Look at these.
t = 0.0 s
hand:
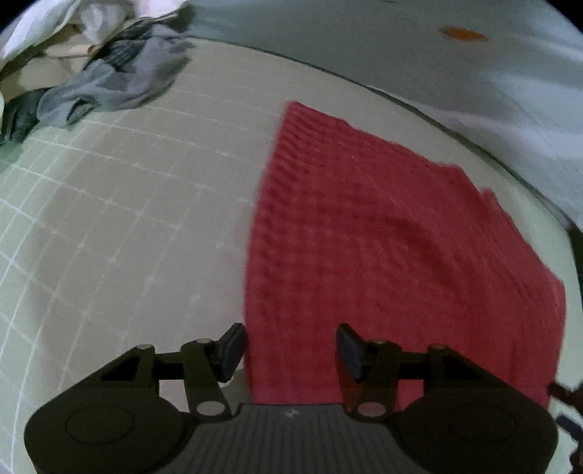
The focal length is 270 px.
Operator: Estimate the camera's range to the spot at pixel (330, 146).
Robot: 11.2 in
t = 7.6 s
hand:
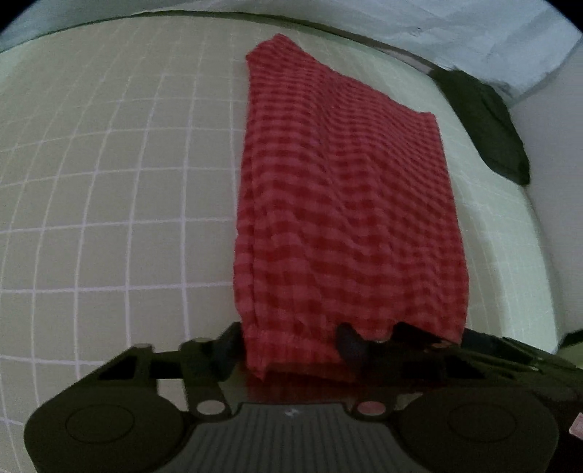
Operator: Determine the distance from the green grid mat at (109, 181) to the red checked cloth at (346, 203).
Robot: 7.6 in
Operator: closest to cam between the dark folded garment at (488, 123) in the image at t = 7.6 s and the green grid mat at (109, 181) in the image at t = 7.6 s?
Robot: The green grid mat
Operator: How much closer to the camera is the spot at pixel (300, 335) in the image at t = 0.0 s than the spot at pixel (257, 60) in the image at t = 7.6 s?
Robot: 2.3 in
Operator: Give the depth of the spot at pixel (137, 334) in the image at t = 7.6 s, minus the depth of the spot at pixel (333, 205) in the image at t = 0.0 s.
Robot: -4.1 in
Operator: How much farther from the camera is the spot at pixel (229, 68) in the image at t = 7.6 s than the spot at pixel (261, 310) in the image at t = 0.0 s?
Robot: 2.6 in
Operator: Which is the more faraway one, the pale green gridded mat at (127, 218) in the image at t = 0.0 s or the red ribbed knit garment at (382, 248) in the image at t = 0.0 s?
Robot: The red ribbed knit garment
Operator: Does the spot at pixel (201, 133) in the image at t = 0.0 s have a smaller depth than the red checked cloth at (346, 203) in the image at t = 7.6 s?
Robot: Nope
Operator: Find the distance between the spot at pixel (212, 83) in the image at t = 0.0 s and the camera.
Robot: 12.0 in
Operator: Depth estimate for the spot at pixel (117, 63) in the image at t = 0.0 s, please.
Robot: 9.3 in
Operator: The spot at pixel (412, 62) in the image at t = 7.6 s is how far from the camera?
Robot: 18.3 in
